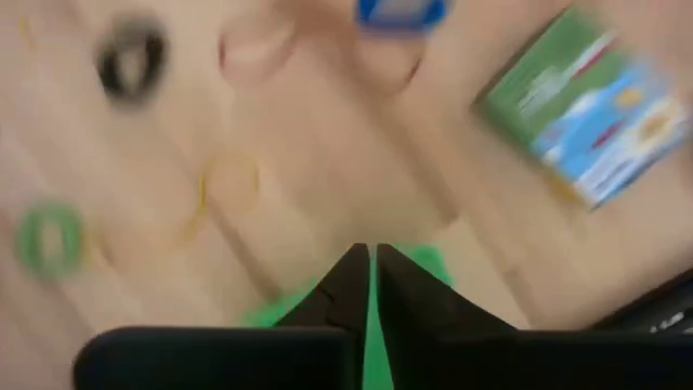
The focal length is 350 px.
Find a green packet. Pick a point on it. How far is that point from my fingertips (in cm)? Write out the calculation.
Where the fingertips would meet: pixel (378, 257), depth: about 10.9 cm
Green packet: pixel (583, 104), depth: about 19.8 cm
Forward = object depth - fingertip depth = 19.8 - 10.9 = 8.9 cm
Right of the fingertips: about 12.6 cm
Down from the fingertips: about -7.2 cm
Distance = sqrt(forward^2 + right^2 + down^2) = sqrt(8.9^2 + 12.6^2 + (-7.2)^2) = 17.0 cm
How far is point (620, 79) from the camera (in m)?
0.195
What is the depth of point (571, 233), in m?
0.236
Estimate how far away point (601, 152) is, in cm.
20.2
